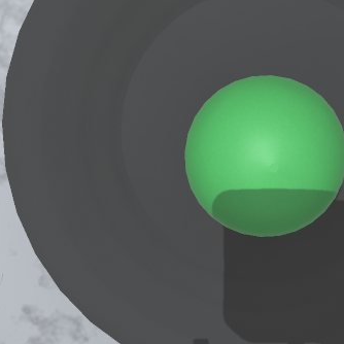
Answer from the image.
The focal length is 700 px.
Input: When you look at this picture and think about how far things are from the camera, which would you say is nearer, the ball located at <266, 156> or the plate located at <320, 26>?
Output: the ball
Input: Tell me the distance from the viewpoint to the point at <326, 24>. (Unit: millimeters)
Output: 268 mm
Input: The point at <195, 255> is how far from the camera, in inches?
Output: 11.1 in
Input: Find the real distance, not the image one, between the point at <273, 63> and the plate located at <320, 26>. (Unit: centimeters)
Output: 2.3 cm
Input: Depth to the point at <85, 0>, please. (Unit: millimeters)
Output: 257 mm
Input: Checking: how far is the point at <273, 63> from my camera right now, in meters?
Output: 0.271 m
